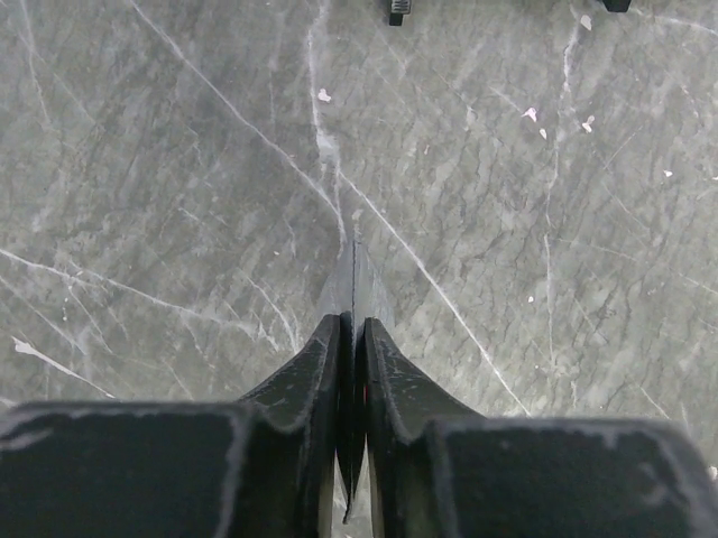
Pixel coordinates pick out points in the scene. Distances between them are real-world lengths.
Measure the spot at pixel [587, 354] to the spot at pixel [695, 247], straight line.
I get 11.0 cm.

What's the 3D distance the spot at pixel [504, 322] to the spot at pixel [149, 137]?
My estimate is 28.2 cm.

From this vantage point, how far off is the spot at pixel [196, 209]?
About 30.7 cm from the camera.

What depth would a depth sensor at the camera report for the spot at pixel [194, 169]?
Roughly 30.7 cm.

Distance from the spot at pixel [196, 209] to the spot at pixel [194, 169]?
approx 2.8 cm

